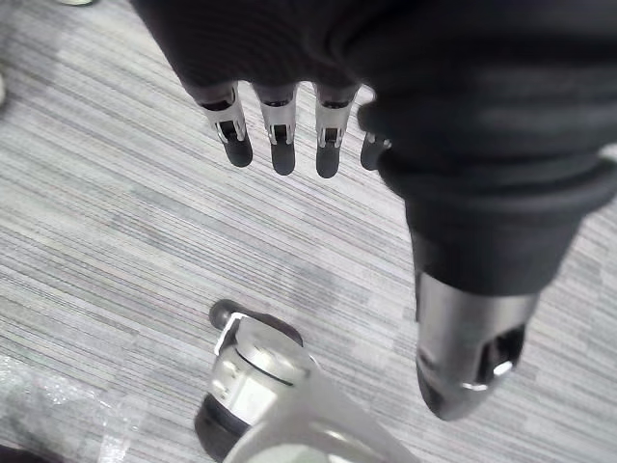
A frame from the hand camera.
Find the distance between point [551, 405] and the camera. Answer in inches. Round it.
27 inches
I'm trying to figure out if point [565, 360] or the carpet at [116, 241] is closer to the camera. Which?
the carpet at [116, 241]
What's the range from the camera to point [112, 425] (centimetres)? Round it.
51 centimetres
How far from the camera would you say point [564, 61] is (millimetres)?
46 millimetres
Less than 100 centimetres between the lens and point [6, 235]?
yes
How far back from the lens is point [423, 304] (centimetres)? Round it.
9 centimetres
